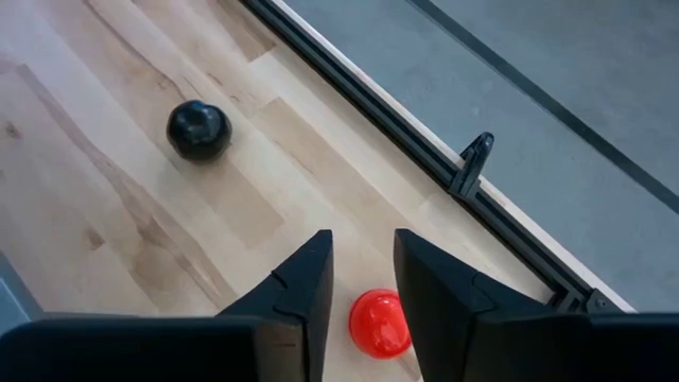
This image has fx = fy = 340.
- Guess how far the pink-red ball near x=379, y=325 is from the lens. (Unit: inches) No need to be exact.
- It's roughly 11 in from the lens.
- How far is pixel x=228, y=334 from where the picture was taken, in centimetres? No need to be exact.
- About 3 cm.
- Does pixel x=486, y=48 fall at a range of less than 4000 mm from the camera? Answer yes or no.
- yes
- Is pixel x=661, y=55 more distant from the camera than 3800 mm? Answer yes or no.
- no
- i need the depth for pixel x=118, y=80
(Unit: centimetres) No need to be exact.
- That's 37 cm.
